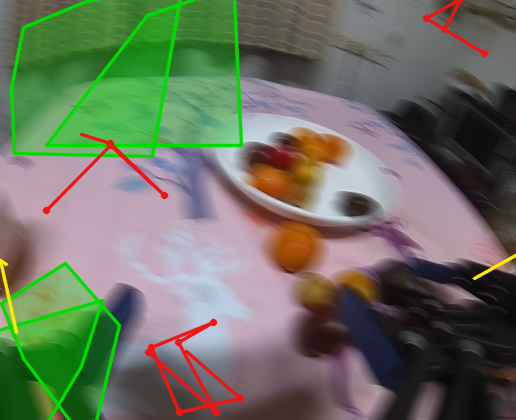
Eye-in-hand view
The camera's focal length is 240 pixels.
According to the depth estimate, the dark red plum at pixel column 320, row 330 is 141 mm from the camera.
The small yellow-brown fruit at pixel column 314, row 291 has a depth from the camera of 176 mm.
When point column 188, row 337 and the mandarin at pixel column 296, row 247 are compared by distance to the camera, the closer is point column 188, row 337.
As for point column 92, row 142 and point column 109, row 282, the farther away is point column 92, row 142.
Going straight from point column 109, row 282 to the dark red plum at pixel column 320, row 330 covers 160 mm.
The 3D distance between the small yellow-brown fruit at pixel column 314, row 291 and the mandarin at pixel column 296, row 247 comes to 38 mm.
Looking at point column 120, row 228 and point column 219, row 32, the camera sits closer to point column 120, row 228.
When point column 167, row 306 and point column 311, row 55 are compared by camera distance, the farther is point column 311, row 55.
